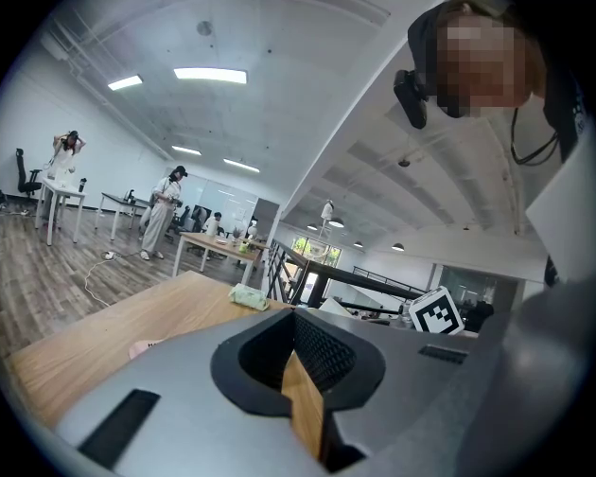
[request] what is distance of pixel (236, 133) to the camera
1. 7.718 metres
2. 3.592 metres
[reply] 2
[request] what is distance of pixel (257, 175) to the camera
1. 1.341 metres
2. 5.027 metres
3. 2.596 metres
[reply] 2
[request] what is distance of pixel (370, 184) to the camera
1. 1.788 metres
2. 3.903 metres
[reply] 2
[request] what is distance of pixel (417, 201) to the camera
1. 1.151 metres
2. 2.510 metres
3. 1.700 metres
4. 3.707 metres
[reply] 4
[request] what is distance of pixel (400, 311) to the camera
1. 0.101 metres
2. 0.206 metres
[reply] 2
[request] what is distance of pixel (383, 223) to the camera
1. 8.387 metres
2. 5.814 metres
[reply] 2
